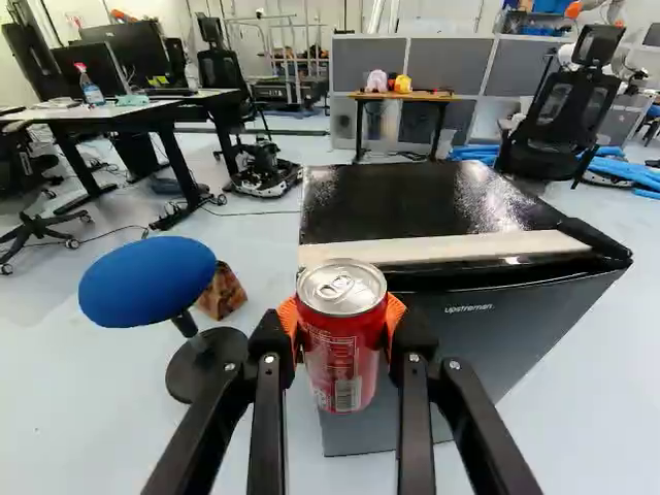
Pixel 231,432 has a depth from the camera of 120mm.
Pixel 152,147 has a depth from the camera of 2828mm.
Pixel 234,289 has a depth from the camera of 1181mm.
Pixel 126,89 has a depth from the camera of 1576mm.
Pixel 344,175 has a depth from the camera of 576mm.
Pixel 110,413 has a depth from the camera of 877mm.
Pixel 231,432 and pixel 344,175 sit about 538mm from each other.
